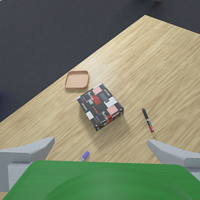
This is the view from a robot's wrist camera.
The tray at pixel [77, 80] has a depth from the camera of forty-eight centimetres.
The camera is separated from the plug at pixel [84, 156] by thirty-four centimetres.
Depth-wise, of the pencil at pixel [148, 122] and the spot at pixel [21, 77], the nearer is the pencil at pixel [148, 122].
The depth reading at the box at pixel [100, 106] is thirty-seven centimetres.
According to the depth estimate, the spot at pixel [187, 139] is thirty-four centimetres from the camera.
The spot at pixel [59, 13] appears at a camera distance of two hundred twenty-five centimetres.
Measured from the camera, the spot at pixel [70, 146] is thirty-seven centimetres away.
